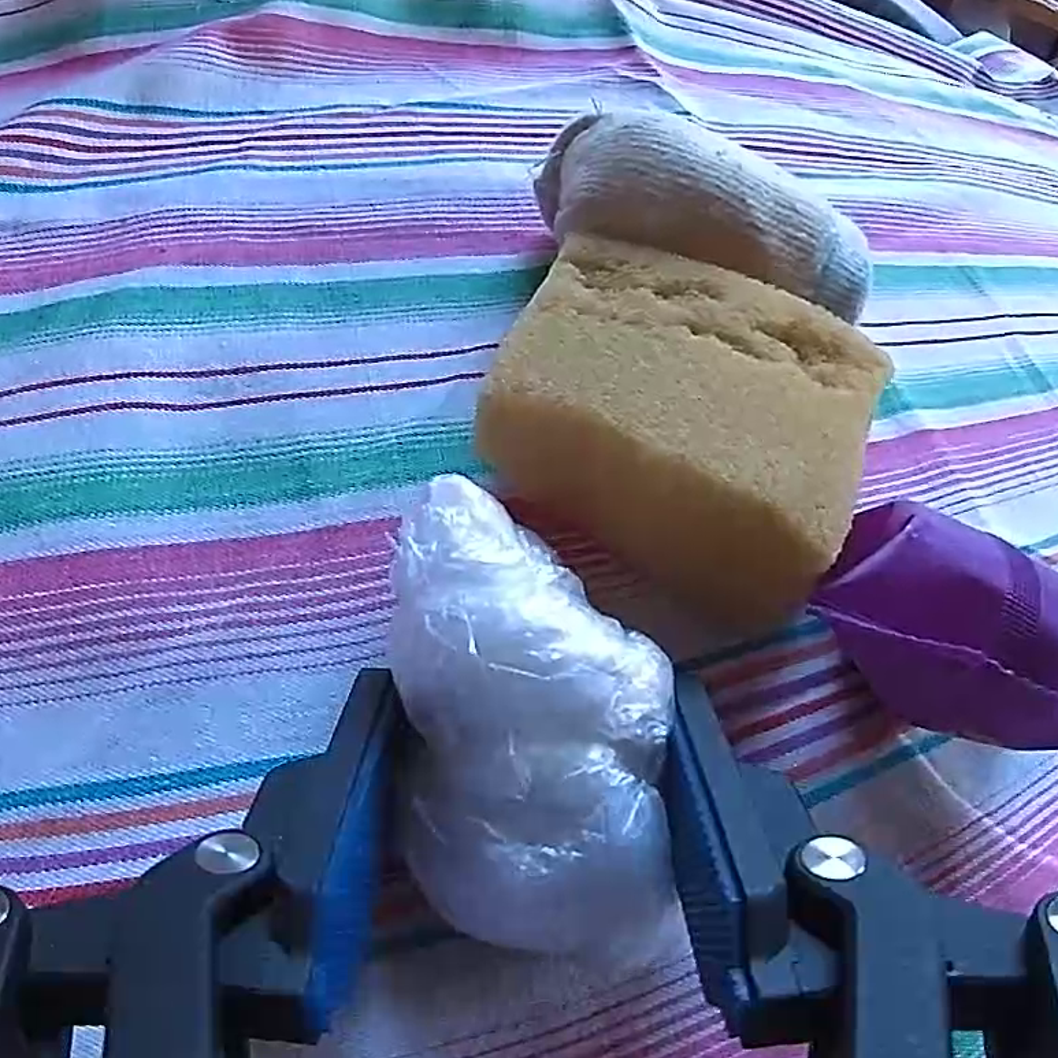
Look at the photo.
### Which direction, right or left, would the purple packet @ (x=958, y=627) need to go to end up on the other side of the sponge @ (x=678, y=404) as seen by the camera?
Left.

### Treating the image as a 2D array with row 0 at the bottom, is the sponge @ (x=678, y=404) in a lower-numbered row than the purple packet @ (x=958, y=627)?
No.

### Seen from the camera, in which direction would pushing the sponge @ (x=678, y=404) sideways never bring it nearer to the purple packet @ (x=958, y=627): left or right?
Left.

